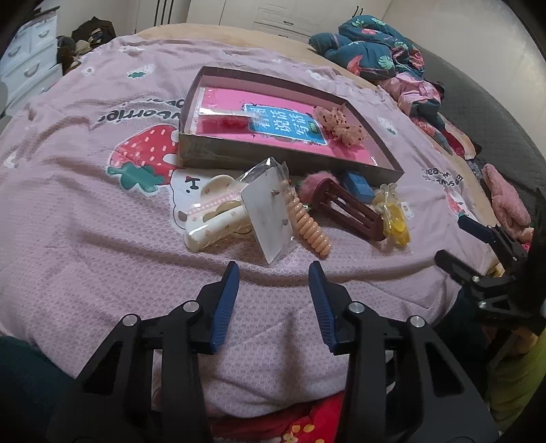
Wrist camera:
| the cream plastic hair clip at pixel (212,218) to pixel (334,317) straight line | 10.4 cm |
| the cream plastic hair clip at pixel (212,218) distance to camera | 14.2 cm |
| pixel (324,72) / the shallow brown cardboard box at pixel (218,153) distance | 59.5 cm |
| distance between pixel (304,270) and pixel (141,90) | 34.5 cm |
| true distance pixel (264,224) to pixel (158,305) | 9.3 cm |
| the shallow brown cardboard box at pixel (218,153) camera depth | 18.7 cm |
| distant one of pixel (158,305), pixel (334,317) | pixel (158,305) |
